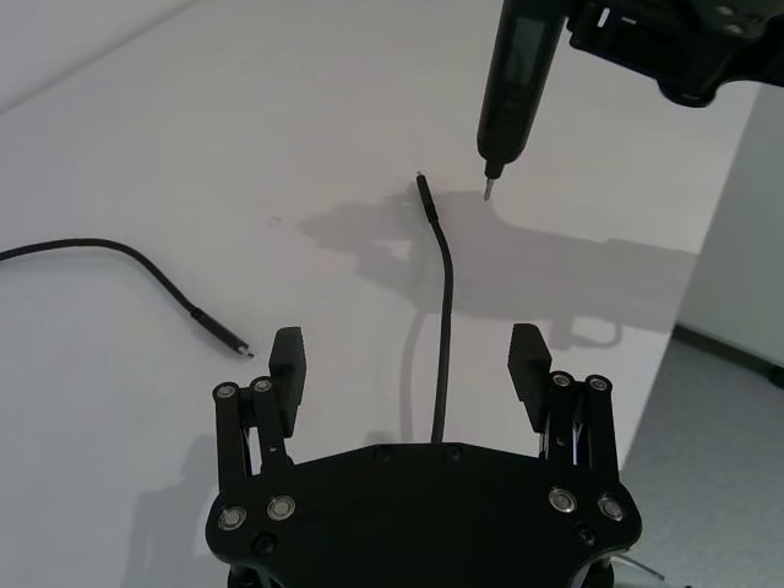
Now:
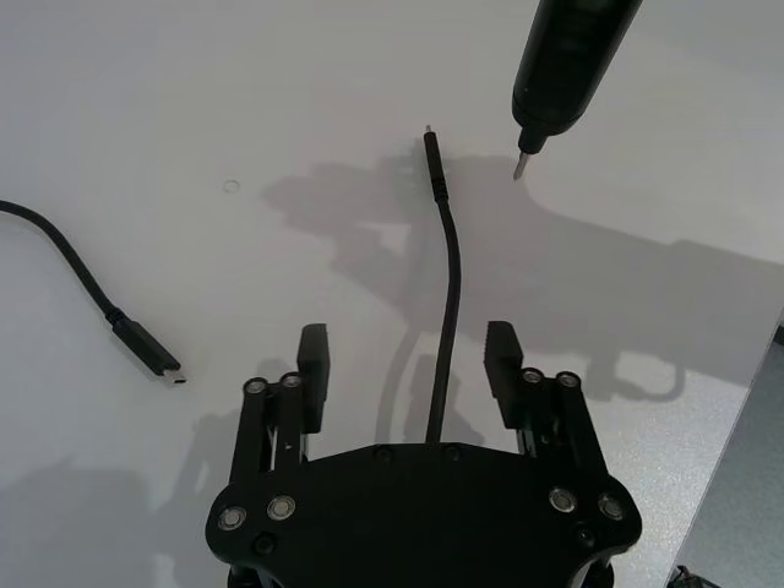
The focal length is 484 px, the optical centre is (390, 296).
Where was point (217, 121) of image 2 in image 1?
[256, 177]
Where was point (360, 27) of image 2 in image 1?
[355, 104]
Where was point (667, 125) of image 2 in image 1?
[597, 160]
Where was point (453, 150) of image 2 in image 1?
[439, 187]
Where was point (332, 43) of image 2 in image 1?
[335, 117]
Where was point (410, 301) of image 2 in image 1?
[416, 293]
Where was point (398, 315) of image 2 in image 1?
[408, 302]
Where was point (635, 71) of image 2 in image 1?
[569, 123]
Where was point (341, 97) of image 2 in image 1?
[346, 155]
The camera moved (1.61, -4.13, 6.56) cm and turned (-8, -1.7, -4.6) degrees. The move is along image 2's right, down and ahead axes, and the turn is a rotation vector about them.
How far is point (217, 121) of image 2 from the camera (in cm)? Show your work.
Match in image 1: (256, 177)
Lens distortion: small
Without the rotation = (256, 177) rotated by (8, 1.7, 4.6) degrees = (279, 93)
Shift in x = 279 - 217 = 62 px
Pixels from centre = 279 - 390 = -111 px
Depth = (focal length * move right - pixels from centre * move ahead) / shift = (484 * 1.61 - (-111) * 6.56) / 62 = (779.24 - (-728.16)) / 62 = 1507.4 / 62 = 24.3 cm
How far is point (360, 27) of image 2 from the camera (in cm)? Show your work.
Match in image 1: (355, 104)
Lens distortion: small
Without the rotation = (355, 104) rotated by (8, 1.7, 4.6) degrees = (387, 19)
Shift in x = 387 - 360 = 27 px
Pixels from centre = 387 - 390 = -3 px
Depth = (focal length * move right - pixels from centre * move ahead) / shift = (484 * 1.61 - (-3) * 6.56) / 27 = (779.24 - (-19.68)) / 27 = 798.92 / 27 = 29.6 cm
